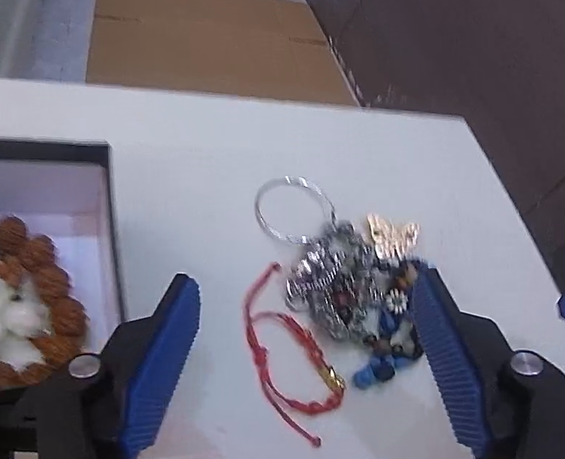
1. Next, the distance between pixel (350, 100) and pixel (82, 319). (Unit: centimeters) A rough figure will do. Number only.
105
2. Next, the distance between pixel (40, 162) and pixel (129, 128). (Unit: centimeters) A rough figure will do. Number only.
10
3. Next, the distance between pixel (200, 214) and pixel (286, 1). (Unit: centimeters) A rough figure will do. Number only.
127
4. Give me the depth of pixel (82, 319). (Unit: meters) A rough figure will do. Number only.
0.18
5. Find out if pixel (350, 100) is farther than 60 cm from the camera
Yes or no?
Yes.
